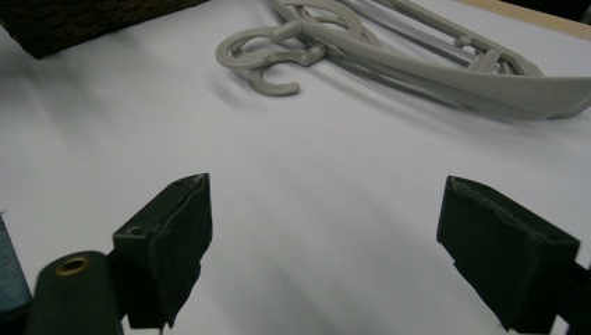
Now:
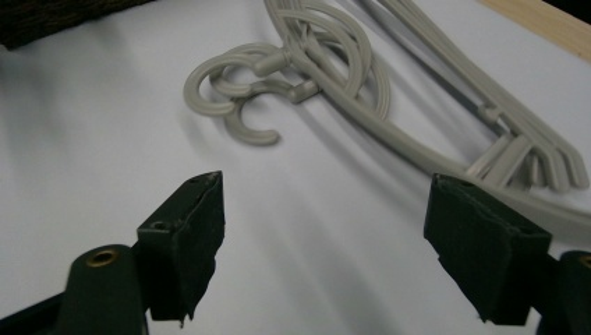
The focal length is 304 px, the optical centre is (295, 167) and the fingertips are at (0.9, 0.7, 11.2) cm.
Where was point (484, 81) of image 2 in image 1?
[453, 22]
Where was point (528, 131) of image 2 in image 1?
[495, 46]
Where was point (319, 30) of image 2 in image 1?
[317, 14]
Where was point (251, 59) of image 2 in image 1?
[269, 30]
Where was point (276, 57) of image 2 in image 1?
[290, 25]
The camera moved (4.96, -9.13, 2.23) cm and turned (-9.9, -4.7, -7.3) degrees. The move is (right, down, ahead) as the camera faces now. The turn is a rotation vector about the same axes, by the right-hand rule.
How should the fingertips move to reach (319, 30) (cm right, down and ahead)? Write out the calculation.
Same point in image 1: (317, 14)
Lens distortion: small
Without the rotation = (317, 14) rotated by (9.9, 4.7, 7.3) degrees = (372, -55)
Disparity in y = -55 - 30 = -85 px
Pixels from centre = -55 - 167 = -222 px
Depth = (focal length · move down - pixels from centre · move ahead) / disparity = (304 · (-9.13) - (-222) · 2.23) / (-85) = (-2775.52 - (-495.06)) / (-85) = -2280.46 / (-85) = 26.8 cm
Right of the camera = (x - centre x) · depth / focal length = (319 - 295) · 26.8 / 304 = 2.1 cm
Down from the camera = (y - centre y) · depth / focal length = (30 - 167) · 26.8 / 304 = -12.1 cm
From the fingertips = (right, down, depth) - fingertips = (2.1, -12.1, 26.8) - (0.9, 0.7, 11.2) = (1.2, -12.8, 15.6) cm
Would the fingertips close on that exact spot? no
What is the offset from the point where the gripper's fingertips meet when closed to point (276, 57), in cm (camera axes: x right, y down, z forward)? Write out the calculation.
Same point in image 1: (290, 25)
Lens distortion: small
Without the rotation = (290, 25) rotated by (9.9, 4.7, 7.3) degrees = (339, -44)
Disparity in y = -44 - 57 = -101 px
Pixels from centre = -44 - 167 = -211 px
Depth = (focal length · move down - pixels from centre · move ahead) / disparity = (304 · (-9.13) - (-211) · 2.23) / (-101) = (-2775.52 - (-470.53)) / (-101) = -2304.99 / (-101) = 22.8 cm
Right of the camera = (x - centre x) · depth / focal length = (276 - 295) · 22.8 / 304 = -1.4 cm
Down from the camera = (y - centre y) · depth / focal length = (57 - 167) · 22.8 / 304 = -8.2 cm
From the fingertips = (right, down, depth) - fingertips = (-1.4, -8.2, 22.8) - (0.9, 0.7, 11.2) = (-2.3, -8.9, 11.6) cm
Would the fingertips close on that exact spot? no
